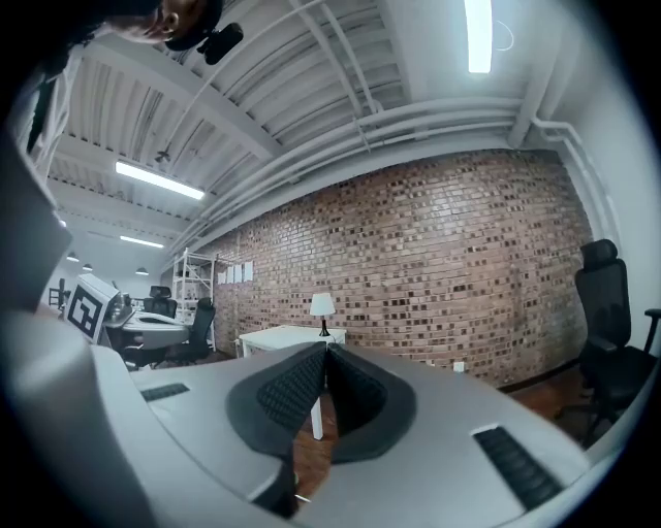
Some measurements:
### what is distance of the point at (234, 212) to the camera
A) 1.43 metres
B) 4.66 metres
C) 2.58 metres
C

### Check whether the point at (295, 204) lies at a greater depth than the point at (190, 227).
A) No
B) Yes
A

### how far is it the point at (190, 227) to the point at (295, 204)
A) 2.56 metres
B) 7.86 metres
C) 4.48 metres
A

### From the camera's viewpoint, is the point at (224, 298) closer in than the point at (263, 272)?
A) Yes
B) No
B

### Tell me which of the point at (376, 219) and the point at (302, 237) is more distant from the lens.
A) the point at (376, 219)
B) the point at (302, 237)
B

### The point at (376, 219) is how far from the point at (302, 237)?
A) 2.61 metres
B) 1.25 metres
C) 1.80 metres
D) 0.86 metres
D

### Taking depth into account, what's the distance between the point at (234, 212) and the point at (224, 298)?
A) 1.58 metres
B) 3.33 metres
A

